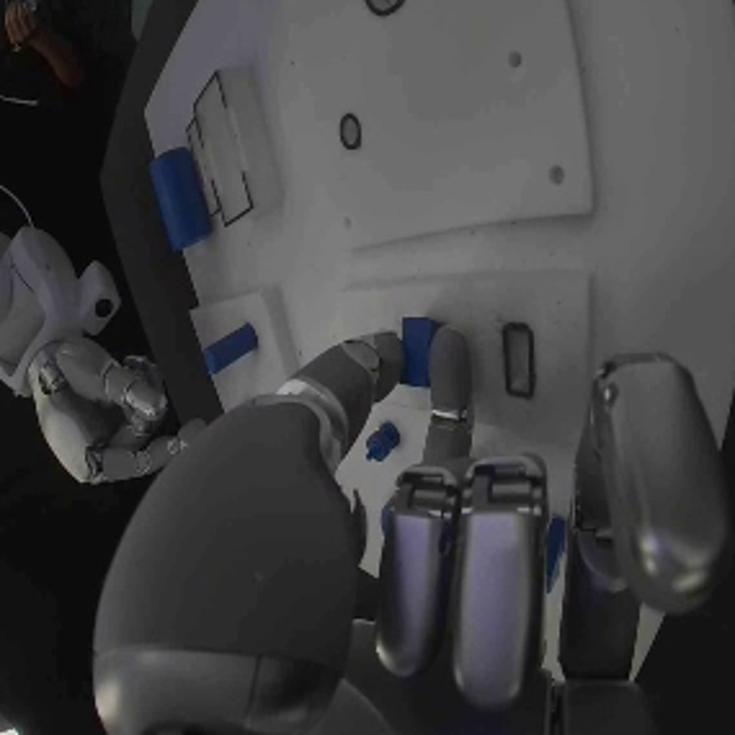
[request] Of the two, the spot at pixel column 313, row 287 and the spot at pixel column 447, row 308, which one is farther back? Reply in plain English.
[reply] Seen from the camera, of the spot at pixel column 313, row 287 and the spot at pixel column 447, row 308 the further one is the spot at pixel column 313, row 287.
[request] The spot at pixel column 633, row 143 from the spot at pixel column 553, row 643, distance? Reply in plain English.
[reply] The spot at pixel column 553, row 643 lies at a distance from the spot at pixel column 633, row 143 of about 0.203 m.
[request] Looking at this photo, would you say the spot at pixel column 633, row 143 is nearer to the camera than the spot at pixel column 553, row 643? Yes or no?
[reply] Yes.
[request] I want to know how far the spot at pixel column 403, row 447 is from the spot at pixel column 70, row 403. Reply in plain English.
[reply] The spot at pixel column 403, row 447 and the spot at pixel column 70, row 403 are 0.266 m apart.
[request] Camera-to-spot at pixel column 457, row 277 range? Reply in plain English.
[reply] The spot at pixel column 457, row 277 has a depth from the camera of 0.136 m.
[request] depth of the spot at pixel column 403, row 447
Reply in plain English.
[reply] The range from the camera to the spot at pixel column 403, row 447 is 0.205 m.
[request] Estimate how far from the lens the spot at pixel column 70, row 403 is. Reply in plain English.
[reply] The spot at pixel column 70, row 403 sits 0.225 m from the camera.
